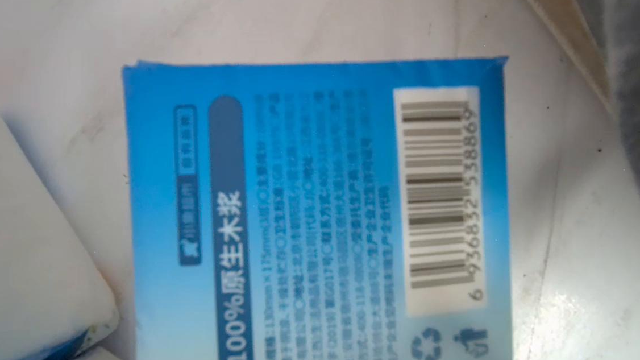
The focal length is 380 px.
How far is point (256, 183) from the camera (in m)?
0.081
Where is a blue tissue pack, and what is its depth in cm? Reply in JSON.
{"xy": [317, 238], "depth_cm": 8.1}
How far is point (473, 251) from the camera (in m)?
0.084
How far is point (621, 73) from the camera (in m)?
0.066
